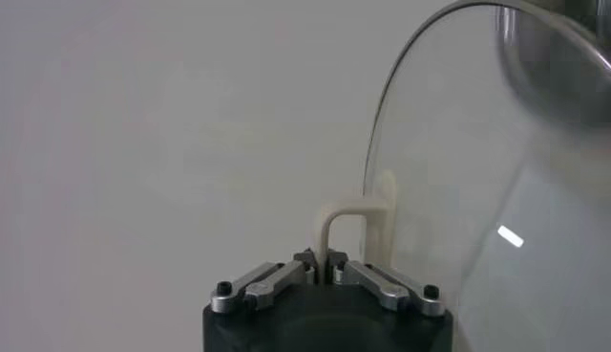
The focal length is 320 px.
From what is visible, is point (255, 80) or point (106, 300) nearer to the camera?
point (255, 80)

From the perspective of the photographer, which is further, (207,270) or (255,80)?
(207,270)

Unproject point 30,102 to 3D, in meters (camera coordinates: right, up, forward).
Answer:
(-0.545, 0.146, 0.612)

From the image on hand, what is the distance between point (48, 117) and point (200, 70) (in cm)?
32.5

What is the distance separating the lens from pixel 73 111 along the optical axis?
0.607 m

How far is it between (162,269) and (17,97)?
0.442 metres

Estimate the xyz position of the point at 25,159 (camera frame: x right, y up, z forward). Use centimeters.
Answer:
(-56.9, 3.6, 62.7)

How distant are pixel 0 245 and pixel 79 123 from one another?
31.9cm

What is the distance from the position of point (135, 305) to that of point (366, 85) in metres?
0.637

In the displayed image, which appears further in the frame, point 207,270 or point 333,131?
point 207,270

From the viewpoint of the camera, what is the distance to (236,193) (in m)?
0.593

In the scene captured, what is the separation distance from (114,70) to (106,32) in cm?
7.0

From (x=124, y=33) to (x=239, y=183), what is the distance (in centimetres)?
34.9

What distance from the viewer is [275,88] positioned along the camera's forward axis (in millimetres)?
568

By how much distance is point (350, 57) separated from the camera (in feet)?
1.798

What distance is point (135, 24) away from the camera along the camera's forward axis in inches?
22.67

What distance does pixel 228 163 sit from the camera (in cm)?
59.0

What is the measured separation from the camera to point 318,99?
0.564m

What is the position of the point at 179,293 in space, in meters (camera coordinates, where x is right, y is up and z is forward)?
(-0.264, -0.238, 0.643)

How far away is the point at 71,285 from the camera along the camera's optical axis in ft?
2.139

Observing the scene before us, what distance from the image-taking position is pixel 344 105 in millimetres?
561
